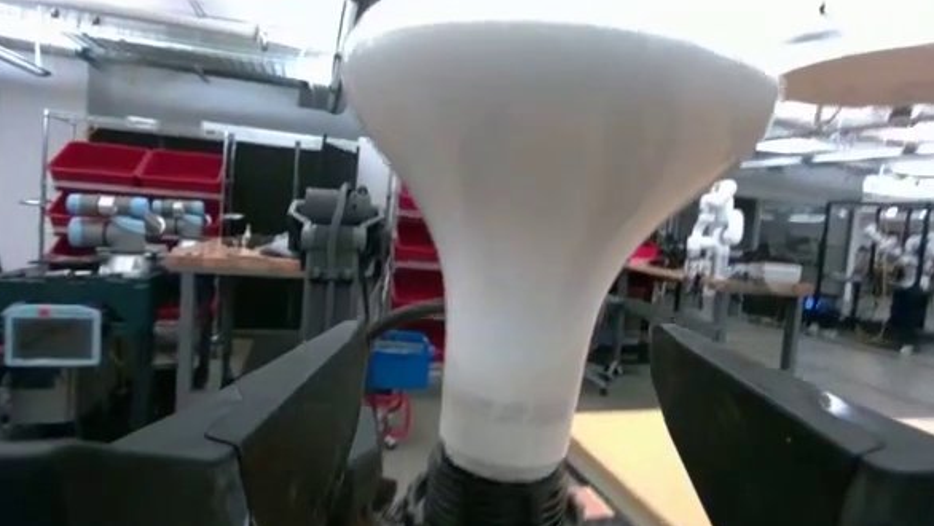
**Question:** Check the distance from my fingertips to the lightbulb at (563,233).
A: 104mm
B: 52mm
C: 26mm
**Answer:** C

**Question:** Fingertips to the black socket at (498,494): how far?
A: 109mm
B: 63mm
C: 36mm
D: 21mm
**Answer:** C

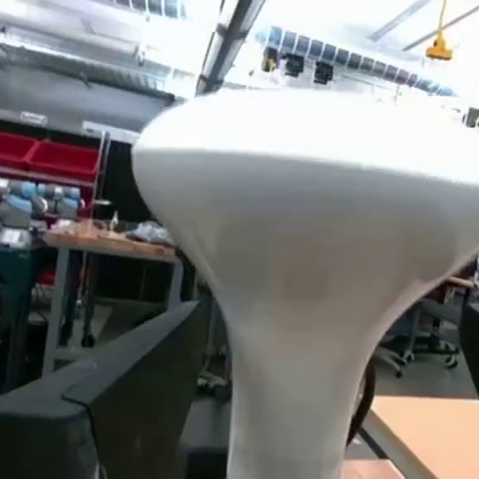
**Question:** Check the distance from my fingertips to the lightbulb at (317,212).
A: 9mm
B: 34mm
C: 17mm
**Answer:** B

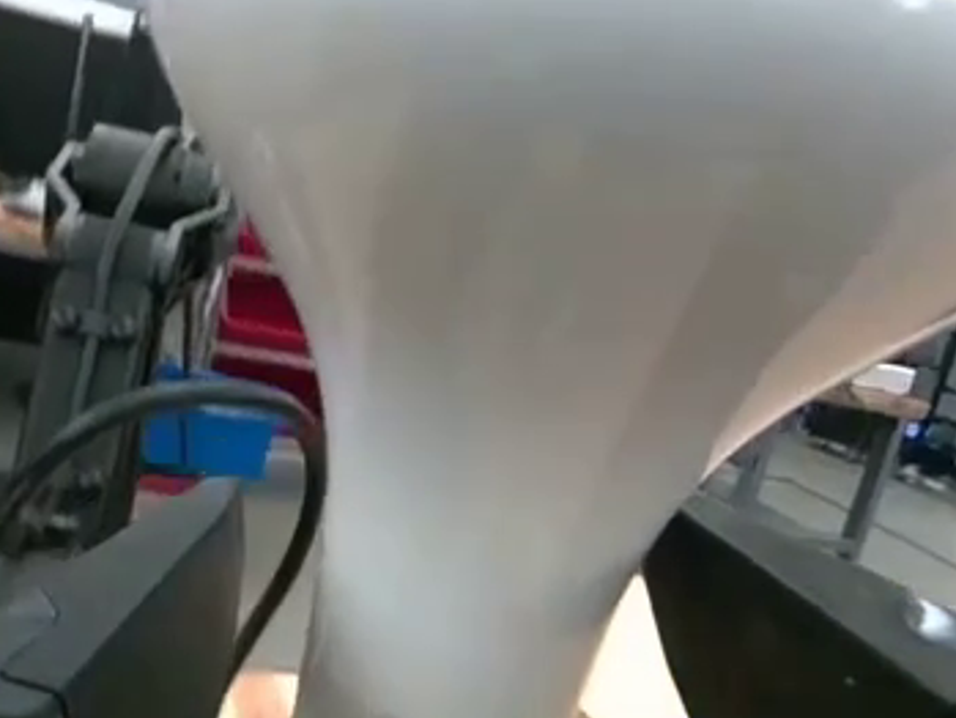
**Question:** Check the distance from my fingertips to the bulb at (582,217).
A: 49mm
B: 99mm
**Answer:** A

